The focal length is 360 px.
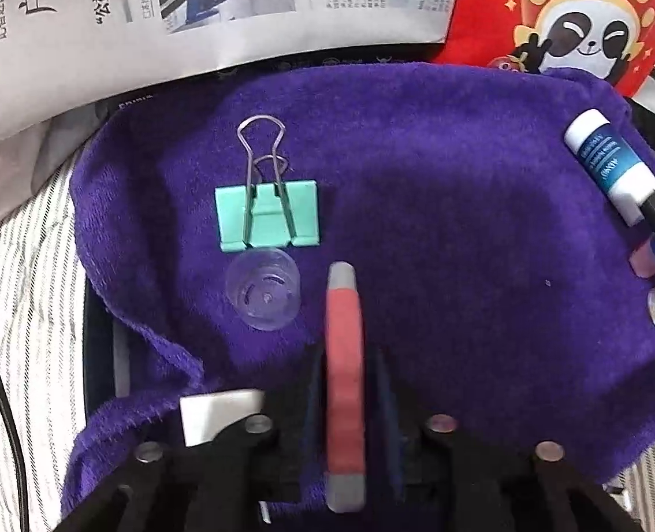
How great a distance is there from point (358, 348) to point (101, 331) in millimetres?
90

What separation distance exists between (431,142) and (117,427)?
19.4cm

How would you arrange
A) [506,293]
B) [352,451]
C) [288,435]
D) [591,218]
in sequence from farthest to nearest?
[591,218]
[506,293]
[352,451]
[288,435]

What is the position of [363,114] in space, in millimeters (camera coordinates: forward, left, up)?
(174, -18, 80)

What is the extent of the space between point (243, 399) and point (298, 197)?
0.263ft

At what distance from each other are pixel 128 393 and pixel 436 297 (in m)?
0.12

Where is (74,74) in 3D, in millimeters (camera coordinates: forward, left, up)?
(88, 91, 67)

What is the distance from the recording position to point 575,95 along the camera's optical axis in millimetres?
182

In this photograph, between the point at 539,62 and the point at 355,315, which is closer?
the point at 355,315

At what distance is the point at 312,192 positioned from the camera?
0.460 feet

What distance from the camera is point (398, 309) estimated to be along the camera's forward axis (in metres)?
0.14

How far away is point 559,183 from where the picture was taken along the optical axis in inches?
6.98

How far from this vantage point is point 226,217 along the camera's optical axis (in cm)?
14.0

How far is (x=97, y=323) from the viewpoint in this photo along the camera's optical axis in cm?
10.4

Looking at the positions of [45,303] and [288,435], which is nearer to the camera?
[288,435]

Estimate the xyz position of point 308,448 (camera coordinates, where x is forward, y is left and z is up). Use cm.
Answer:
(7.2, 0.5, -4.1)

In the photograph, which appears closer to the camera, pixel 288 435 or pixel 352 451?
pixel 288 435

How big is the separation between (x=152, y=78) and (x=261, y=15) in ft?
0.18

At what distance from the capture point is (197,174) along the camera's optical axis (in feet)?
0.52

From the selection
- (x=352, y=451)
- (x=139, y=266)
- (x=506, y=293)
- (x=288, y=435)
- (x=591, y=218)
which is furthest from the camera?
(x=591, y=218)

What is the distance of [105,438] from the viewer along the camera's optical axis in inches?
3.22

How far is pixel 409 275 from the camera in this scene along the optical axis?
0.15 m

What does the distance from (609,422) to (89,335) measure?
217mm
